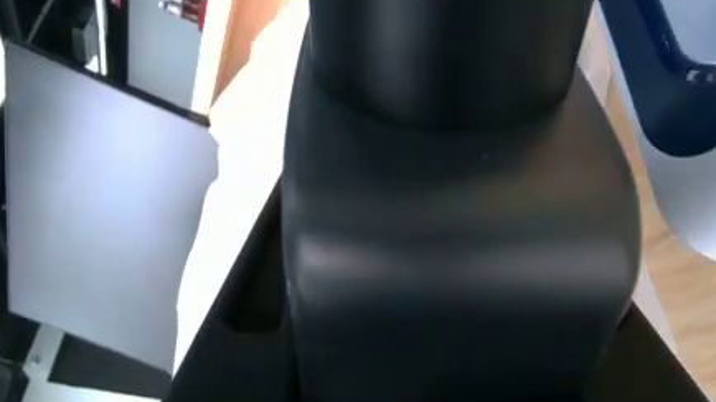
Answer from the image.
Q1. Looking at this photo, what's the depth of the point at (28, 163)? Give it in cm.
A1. 64.4 cm

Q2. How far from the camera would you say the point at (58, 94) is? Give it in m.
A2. 0.593 m

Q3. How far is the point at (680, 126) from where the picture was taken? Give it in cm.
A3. 9.8 cm

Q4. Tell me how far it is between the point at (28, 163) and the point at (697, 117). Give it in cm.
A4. 70.9 cm

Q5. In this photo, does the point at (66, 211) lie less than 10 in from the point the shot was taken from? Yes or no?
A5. no

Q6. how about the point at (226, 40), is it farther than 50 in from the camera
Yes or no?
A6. no

